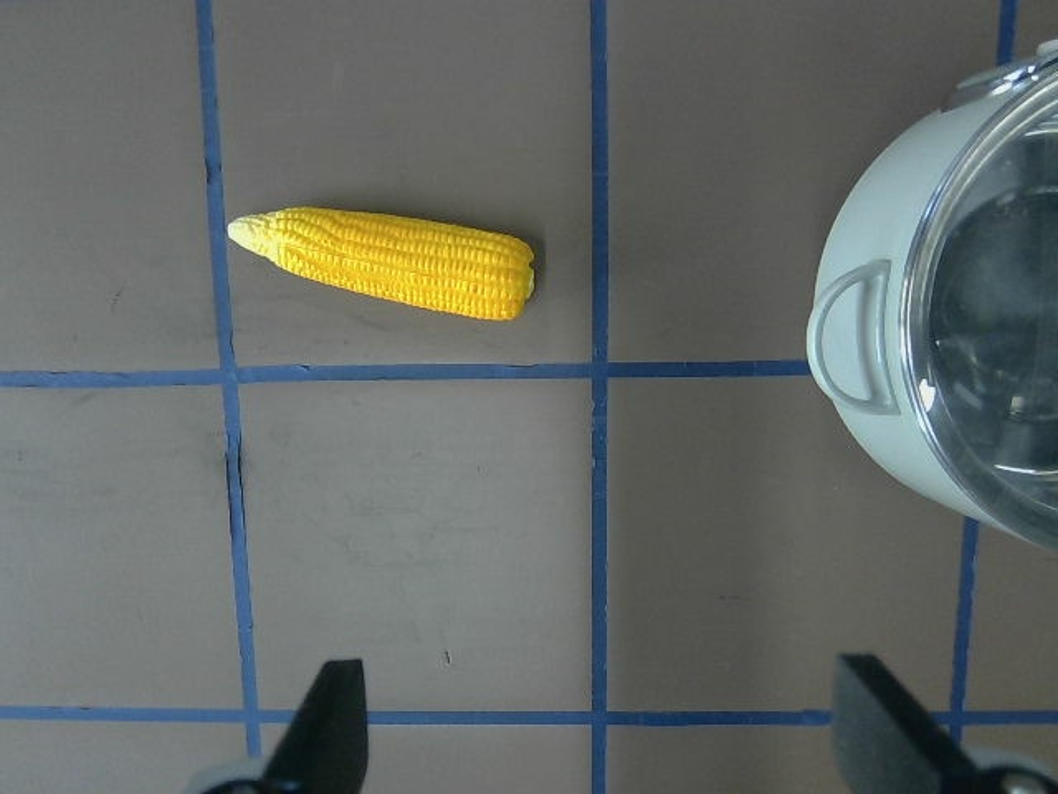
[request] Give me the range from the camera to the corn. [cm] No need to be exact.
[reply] Around 44 centimeters
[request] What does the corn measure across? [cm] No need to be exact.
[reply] Around 5 centimeters
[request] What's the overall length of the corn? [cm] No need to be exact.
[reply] Around 19 centimeters
